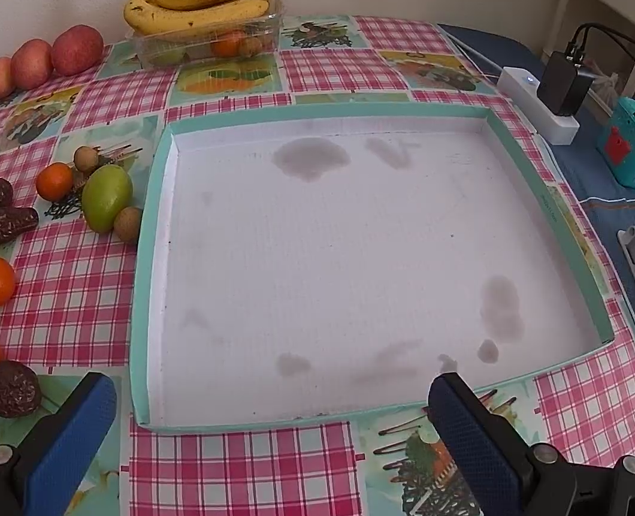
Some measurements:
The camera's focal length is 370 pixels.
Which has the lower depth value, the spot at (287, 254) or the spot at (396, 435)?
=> The spot at (396, 435)
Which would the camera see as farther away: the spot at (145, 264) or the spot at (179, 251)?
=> The spot at (179, 251)
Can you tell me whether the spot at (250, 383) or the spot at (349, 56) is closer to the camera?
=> The spot at (250, 383)
